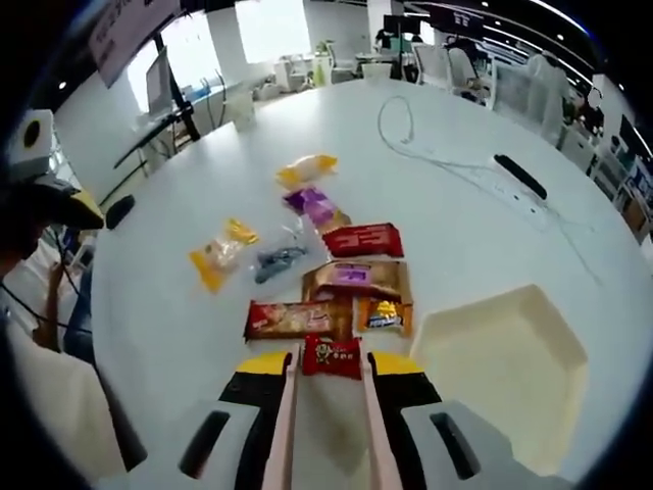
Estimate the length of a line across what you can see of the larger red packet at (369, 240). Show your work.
Physical size ≈ 7.1 cm
Endpoints: (322, 240), (400, 240)
Size in pixels = 400 - 322 = 78 px
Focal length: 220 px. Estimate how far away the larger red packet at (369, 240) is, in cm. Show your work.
Distance from the camera = focal length · physical size / size in pixels = 220 · 7.1 / 78 = 20.0 cm
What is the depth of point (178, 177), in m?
0.35
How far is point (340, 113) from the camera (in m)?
0.41
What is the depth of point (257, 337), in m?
0.15
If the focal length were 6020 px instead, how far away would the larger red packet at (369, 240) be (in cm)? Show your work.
Distance from the camera = focal length · physical size / size in pixels = 6020 · 7.1 / 78 = 548.0 cm
